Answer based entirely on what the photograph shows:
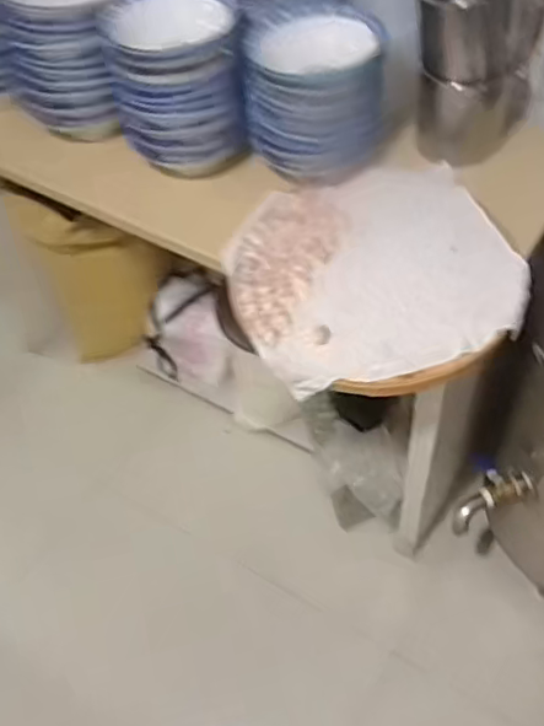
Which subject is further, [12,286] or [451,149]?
[12,286]

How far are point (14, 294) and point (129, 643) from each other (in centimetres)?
87.5

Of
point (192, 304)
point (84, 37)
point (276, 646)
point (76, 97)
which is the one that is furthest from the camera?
point (192, 304)

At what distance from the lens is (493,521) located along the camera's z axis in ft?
4.699

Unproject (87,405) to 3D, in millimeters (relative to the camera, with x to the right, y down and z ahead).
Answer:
(-462, 109, 1835)

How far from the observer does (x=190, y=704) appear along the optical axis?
1410 mm

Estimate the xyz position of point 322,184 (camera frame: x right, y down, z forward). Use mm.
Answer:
(80, -282, 1154)

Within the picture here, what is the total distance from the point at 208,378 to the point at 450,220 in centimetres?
79.7

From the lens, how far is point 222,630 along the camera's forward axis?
1463 mm

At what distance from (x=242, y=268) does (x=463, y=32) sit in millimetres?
449

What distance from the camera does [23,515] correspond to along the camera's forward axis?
5.854ft

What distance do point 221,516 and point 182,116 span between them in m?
0.956

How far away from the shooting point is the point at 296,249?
1052mm

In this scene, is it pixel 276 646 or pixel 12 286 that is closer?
pixel 276 646

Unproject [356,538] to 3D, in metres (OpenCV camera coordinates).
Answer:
(0.186, 0.385, 1.561)

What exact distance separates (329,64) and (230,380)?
2.703 ft

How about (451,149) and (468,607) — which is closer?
(451,149)

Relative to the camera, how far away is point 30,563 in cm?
169.1

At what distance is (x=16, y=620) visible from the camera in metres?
1.575

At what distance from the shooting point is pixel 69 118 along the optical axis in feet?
4.060

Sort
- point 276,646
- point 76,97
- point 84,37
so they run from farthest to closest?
point 276,646 > point 76,97 > point 84,37

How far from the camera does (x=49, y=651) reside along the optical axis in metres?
1.530

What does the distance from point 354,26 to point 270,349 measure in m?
0.451
